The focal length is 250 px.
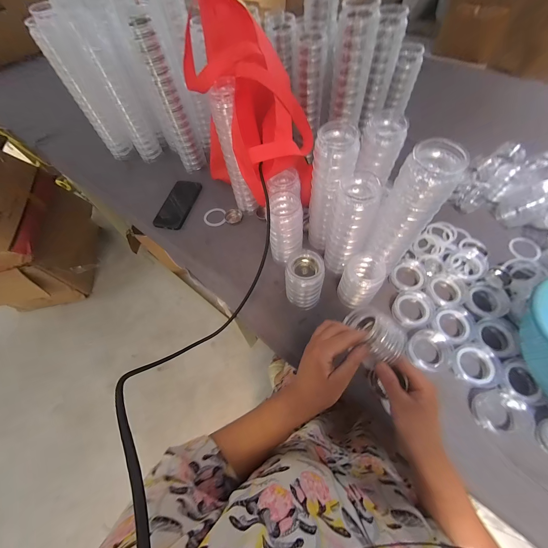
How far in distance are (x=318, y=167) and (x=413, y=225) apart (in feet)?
0.56

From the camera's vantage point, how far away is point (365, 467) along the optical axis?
33.1 cm

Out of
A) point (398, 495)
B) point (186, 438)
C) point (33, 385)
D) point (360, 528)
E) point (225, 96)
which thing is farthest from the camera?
point (33, 385)

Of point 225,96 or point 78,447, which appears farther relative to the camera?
point 78,447

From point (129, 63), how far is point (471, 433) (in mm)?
1087

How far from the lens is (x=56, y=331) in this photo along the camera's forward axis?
48.06 inches

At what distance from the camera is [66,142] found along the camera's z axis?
0.87 m

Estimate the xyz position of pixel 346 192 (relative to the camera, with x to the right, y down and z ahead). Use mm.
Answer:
(107, -121, 365)

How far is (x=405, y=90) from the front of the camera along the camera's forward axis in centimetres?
59.4

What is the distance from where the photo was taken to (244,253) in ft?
1.90

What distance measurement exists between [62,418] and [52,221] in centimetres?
89.5

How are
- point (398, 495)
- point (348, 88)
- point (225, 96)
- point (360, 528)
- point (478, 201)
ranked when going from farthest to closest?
point (478, 201) → point (348, 88) → point (225, 96) → point (398, 495) → point (360, 528)

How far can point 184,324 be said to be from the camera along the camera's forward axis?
4.086 ft

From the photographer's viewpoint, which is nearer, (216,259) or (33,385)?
(216,259)

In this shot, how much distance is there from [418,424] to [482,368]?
249 mm

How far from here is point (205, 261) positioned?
1.910ft

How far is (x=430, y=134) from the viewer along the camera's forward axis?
0.72 metres

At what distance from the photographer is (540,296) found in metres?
0.33

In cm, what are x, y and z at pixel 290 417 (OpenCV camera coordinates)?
(2.0, 16.9, 28.8)

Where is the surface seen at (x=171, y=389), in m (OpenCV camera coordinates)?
(-0.446, 0.504, 1.070)

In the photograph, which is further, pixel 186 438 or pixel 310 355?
pixel 186 438

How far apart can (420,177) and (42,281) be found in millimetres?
1510

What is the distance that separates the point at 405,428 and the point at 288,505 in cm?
15.2
